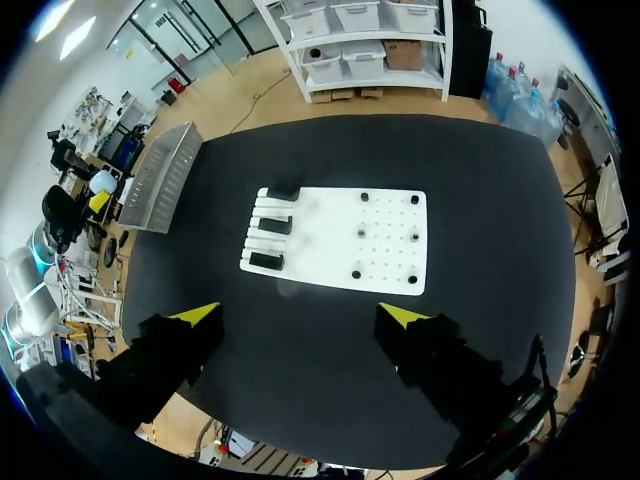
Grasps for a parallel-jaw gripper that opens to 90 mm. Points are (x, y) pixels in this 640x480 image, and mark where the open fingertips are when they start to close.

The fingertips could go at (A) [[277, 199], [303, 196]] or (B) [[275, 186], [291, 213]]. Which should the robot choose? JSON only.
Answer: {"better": "B", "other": "finger_hits_object"}

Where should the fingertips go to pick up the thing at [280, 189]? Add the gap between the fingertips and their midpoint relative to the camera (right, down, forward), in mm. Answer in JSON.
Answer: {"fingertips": [[286, 214], [296, 182]], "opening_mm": 62, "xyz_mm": [-27, -61, 362]}

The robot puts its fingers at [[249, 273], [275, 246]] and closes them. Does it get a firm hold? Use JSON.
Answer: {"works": true}

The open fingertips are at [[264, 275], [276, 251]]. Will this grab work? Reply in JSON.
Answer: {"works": true}

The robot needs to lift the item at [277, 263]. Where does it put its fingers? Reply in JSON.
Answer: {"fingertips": [[267, 275], [272, 250]]}

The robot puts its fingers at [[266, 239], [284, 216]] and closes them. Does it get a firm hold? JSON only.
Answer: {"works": true}

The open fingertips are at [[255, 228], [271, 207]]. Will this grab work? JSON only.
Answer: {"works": false, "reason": "slips"}

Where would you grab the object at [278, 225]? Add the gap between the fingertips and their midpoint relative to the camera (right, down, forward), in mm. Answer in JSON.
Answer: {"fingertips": [[278, 241], [280, 216]], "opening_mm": 43, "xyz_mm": [-45, -8, 347]}

